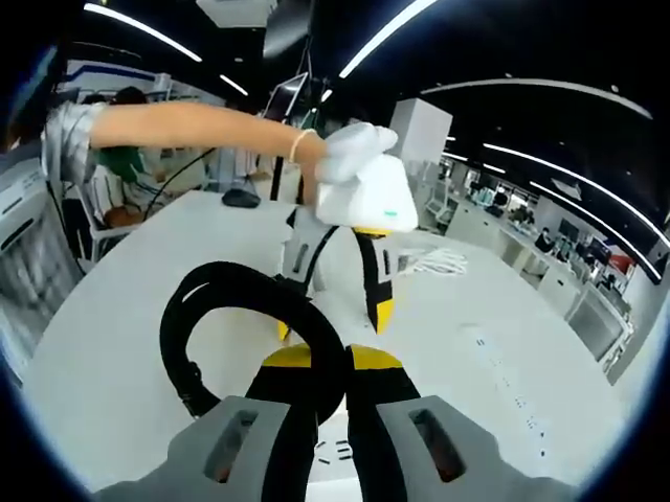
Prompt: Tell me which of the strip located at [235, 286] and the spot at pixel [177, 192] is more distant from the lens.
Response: I think the spot at pixel [177, 192].

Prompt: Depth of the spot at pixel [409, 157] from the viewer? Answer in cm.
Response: 413.4 cm from the camera.

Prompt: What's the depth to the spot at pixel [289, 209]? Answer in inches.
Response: I'd say 22.0 in.

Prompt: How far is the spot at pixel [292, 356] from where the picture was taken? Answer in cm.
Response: 9.6 cm, roughly.

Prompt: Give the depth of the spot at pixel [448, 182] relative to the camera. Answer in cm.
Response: It's 305.4 cm away.

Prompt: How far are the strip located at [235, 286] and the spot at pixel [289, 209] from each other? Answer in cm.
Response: approx 48.7 cm

